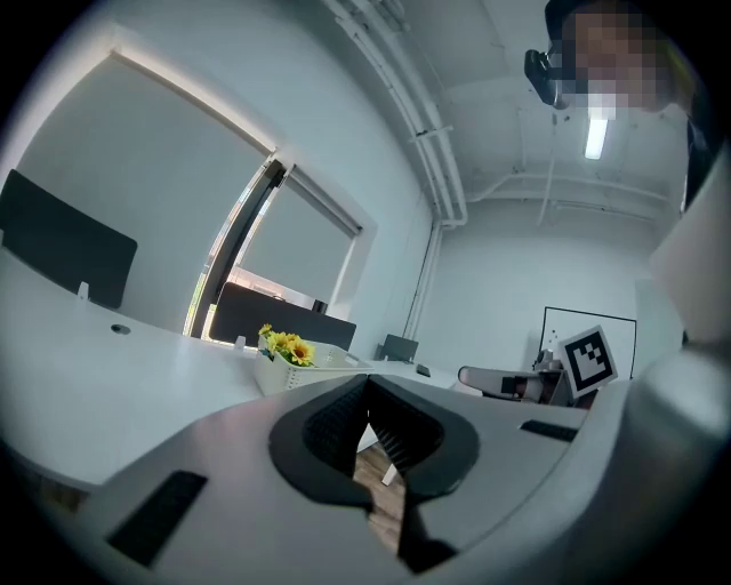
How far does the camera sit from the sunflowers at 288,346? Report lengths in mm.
442 millimeters
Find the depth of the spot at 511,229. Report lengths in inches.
74.4 inches
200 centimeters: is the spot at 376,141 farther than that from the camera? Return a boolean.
false
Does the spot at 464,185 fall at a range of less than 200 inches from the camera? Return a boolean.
true
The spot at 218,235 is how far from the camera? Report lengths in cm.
62.6 centimeters
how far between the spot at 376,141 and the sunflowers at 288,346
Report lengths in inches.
62.2 inches
